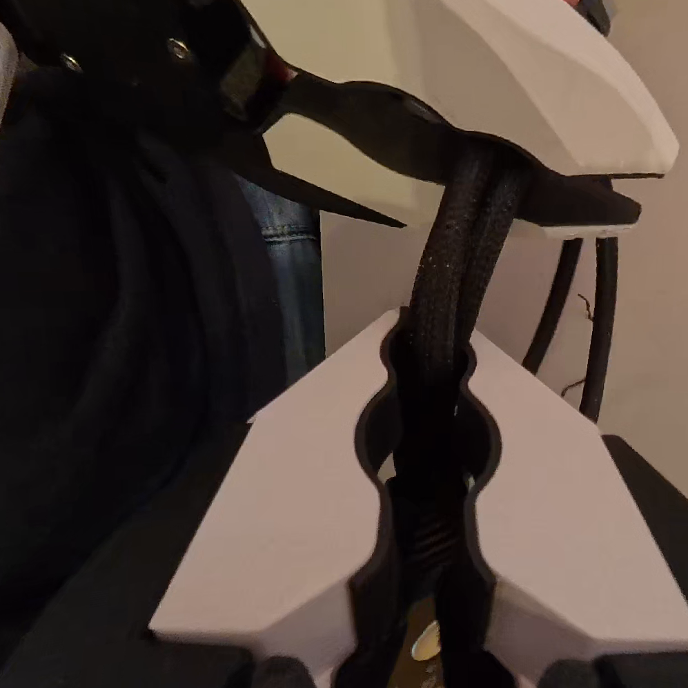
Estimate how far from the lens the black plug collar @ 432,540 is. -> 4.6 inches
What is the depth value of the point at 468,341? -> 4.5 inches
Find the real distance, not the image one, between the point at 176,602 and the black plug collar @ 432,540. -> 2.5 inches
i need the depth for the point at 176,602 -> 2.7 inches
